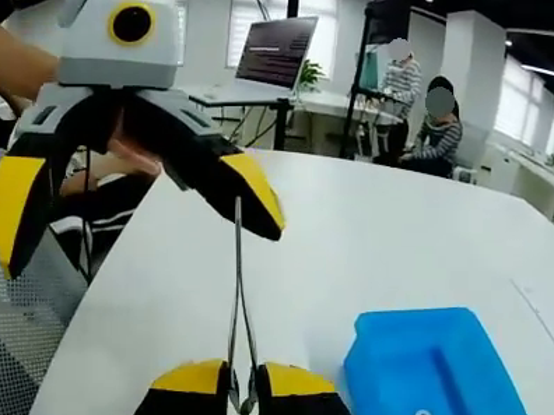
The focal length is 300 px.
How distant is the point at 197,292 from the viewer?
0.837 ft

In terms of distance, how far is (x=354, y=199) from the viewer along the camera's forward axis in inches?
19.89

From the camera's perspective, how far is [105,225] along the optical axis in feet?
2.37

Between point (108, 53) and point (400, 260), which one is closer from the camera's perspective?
point (108, 53)

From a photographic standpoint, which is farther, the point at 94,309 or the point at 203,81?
the point at 203,81

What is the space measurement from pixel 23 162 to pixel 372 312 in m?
0.22

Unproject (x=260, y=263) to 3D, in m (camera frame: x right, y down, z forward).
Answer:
(-0.017, 0.059, 0.310)

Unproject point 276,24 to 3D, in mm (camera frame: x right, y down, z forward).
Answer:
(12, -569, 793)

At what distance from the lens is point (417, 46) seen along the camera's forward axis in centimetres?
381.3

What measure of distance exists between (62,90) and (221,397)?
0.556ft

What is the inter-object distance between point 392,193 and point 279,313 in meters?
0.41

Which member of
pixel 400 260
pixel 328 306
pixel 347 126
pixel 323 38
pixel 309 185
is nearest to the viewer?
pixel 328 306

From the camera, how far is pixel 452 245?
16.38 inches

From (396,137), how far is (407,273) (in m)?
2.25

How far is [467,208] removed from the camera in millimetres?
585

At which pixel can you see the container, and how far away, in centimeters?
(467, 362), 18.5 centimeters

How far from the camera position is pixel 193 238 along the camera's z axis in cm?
33.2

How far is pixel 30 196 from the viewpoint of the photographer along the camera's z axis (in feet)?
0.24
